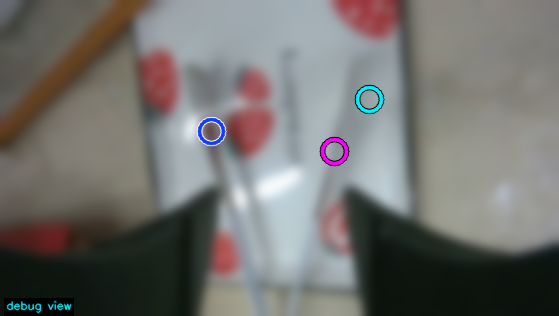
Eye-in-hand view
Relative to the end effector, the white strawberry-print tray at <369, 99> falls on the right.
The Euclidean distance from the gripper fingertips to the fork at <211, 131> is 17.5 centimetres.
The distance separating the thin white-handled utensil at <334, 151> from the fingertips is 12.9 centimetres.
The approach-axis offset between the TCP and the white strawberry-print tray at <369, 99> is 12.0 centimetres.
